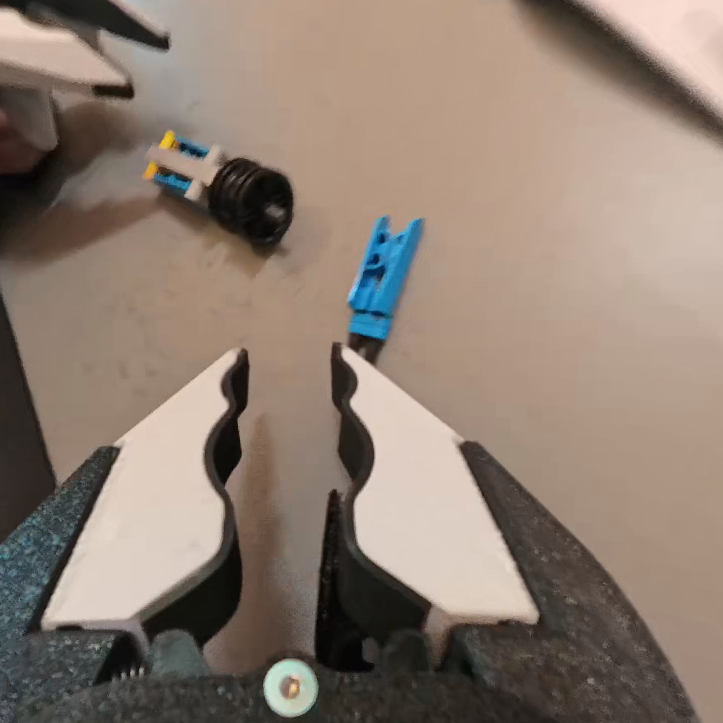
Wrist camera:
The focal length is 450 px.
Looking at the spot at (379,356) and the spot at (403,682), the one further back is the spot at (379,356).
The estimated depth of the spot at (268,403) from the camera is 18.7 cm.
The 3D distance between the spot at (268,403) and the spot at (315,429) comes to 2.5 cm.
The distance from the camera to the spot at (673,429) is 14.2 cm.
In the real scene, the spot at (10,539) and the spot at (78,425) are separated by 18.5 cm, point to point.
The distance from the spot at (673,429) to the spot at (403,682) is 12.4 cm.
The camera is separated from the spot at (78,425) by 22.1 cm.
